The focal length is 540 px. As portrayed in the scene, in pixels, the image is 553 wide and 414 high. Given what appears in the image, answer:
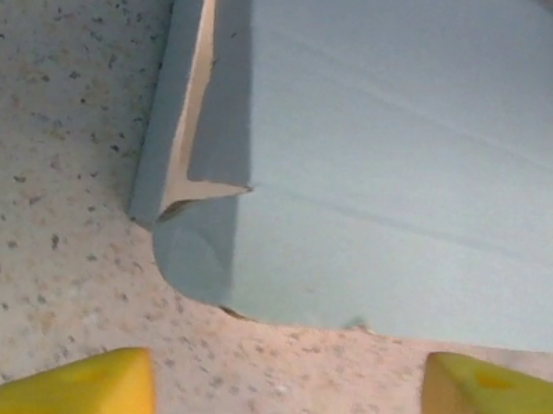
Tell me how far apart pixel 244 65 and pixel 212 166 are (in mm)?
27

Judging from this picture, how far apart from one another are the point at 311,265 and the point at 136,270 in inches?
3.05

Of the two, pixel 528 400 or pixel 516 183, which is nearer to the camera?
pixel 528 400

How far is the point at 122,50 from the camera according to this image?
0.594ft

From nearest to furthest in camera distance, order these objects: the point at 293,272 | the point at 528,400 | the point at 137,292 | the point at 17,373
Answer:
the point at 528,400, the point at 293,272, the point at 17,373, the point at 137,292

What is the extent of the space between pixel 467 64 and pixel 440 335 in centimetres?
9.7

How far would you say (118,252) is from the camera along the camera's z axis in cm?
18.0

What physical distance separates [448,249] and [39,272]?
0.12 metres

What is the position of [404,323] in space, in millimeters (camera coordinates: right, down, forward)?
(33, 30, 142)

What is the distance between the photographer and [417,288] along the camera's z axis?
14.8cm

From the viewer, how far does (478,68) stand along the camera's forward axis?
192mm

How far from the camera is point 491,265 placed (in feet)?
0.55

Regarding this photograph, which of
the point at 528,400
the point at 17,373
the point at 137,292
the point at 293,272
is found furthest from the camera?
the point at 137,292

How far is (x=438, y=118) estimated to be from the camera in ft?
0.56

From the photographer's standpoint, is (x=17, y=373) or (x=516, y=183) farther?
(x=516, y=183)

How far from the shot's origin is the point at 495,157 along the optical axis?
0.603 feet

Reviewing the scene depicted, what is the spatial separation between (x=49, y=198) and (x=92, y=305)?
37 mm

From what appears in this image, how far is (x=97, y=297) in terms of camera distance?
0.577ft

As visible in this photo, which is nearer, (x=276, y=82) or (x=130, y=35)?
(x=276, y=82)

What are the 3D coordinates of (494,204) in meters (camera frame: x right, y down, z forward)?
(0.071, -0.001, 0.177)

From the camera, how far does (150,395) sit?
94mm

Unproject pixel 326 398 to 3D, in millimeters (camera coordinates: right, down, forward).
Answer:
(21, 79, 227)

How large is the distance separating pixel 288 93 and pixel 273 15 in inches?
0.88
